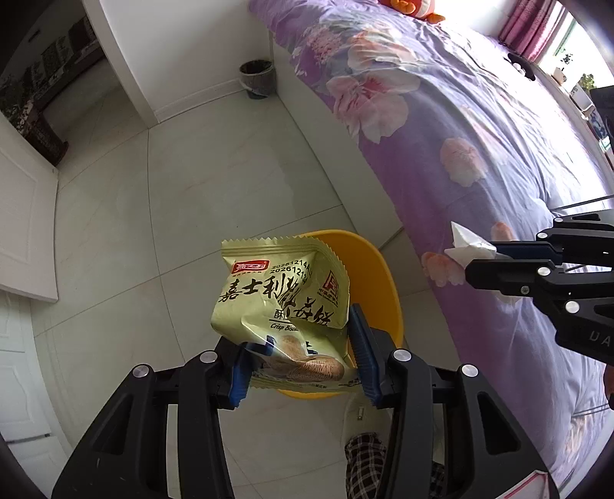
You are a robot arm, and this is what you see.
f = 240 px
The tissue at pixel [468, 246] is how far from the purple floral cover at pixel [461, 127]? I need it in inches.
11.7 inches

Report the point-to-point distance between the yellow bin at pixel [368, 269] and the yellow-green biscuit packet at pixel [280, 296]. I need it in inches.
11.6 inches

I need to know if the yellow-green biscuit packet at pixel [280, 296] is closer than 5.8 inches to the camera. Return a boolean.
true

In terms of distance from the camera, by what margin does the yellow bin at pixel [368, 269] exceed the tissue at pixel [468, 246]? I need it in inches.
10.3 inches

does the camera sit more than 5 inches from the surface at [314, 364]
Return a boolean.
false

